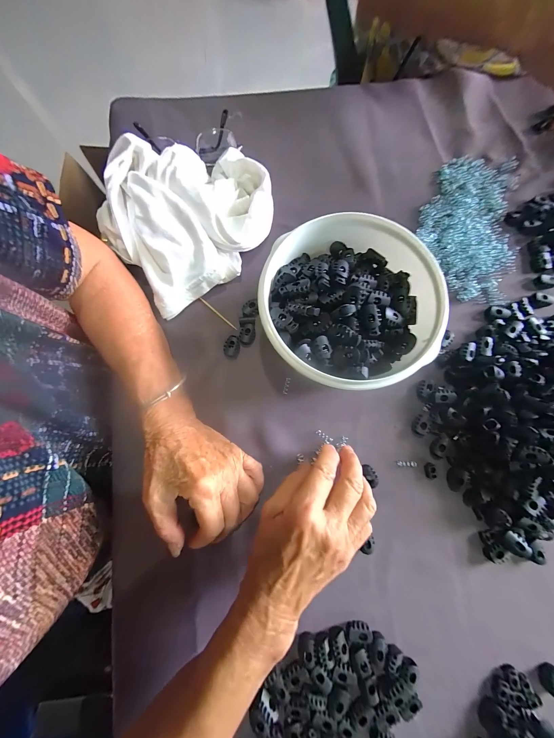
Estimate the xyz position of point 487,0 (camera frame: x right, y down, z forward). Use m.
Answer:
(0.206, -0.362, 0.243)

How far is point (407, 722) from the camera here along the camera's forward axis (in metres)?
0.218

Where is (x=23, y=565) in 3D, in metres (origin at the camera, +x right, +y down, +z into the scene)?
(-0.190, 0.147, 0.185)

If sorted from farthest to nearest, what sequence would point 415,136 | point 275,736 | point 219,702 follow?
point 415,136 > point 275,736 > point 219,702

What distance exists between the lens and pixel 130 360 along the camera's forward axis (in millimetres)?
235

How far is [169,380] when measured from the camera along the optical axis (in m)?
0.246

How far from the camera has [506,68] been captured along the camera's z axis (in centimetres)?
33.7

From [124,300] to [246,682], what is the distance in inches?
12.45

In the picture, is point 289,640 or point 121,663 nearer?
point 289,640

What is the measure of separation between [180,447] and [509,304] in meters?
0.391

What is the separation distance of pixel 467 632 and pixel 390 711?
9.6cm

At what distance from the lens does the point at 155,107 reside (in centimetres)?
34.4

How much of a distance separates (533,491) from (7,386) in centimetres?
44.2

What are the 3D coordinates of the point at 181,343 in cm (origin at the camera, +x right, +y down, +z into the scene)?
(-10.8, -2.9, 28.0)

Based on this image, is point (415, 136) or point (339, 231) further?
point (415, 136)

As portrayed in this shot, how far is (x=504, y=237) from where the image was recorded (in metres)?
0.302

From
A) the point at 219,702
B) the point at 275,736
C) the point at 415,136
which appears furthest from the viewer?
the point at 415,136

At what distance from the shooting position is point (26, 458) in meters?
0.187

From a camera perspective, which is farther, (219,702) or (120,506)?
(120,506)

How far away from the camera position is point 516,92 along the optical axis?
0.345 meters

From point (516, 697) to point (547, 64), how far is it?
0.579 m

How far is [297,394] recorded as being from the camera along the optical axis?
0.903ft

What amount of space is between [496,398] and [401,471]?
0.381 ft
